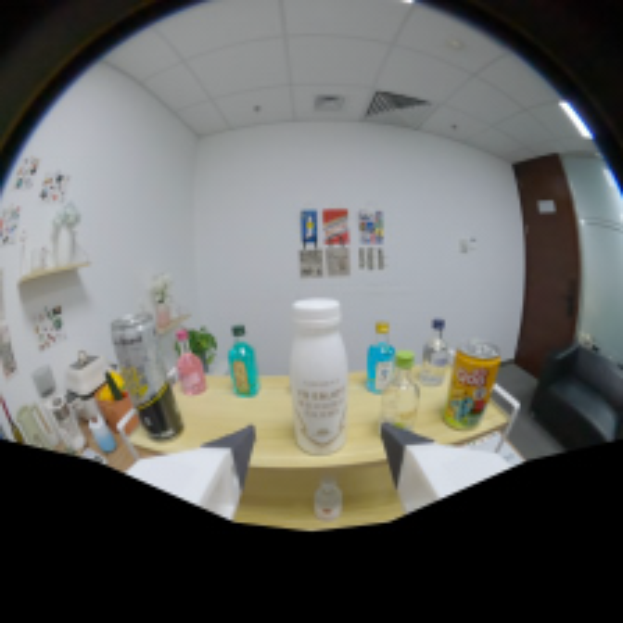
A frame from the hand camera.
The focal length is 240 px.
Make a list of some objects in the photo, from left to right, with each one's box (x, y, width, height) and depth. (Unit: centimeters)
1. black and silver can: [111, 312, 73, 127], 18.5 cm
2. pink glass bottle: [175, 328, 31, 67], 31.7 cm
3. green potted plant: [186, 325, 31, 48], 138.0 cm
4. teal glass bottle: [228, 325, 33, 73], 31.3 cm
5. white bottle: [289, 298, 59, 158], 19.1 cm
6. small clear bottle: [314, 476, 28, 44], 24.8 cm
7. small clear bottle: [367, 323, 28, 72], 31.1 cm
8. clear bottle with green cap: [381, 350, 39, 81], 20.9 cm
9. small clear bottle: [417, 320, 34, 67], 30.8 cm
10. yellow drink can: [442, 339, 59, 92], 19.4 cm

